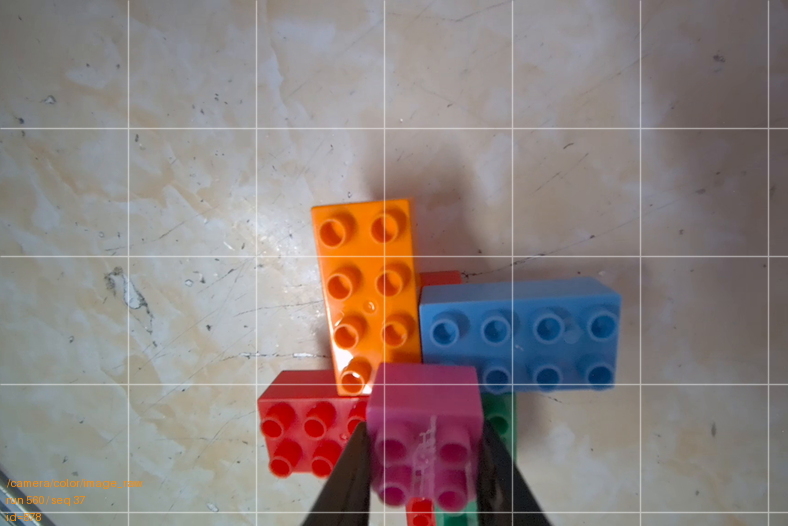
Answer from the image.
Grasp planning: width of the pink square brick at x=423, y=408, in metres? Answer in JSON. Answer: {"value_m": 0.030}
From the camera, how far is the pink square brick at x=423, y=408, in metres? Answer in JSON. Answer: {"value_m": 0.082}
